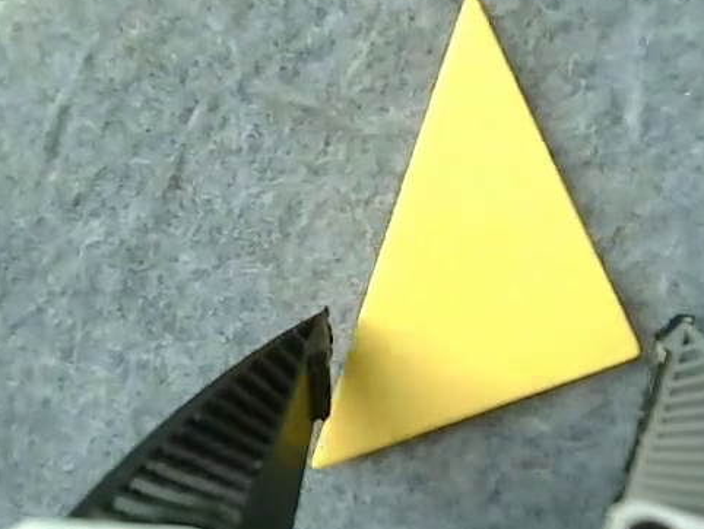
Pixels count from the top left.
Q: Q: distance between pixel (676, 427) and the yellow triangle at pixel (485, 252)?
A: 4.3 cm
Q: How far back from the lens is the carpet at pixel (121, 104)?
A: 13.0 cm
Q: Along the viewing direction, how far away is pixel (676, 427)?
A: 9.0 cm
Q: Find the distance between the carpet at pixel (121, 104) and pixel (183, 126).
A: 1.3 cm
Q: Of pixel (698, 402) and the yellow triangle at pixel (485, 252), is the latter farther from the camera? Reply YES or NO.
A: YES
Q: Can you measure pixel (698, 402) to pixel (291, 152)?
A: 8.0 cm
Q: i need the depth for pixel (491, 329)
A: 12.2 cm
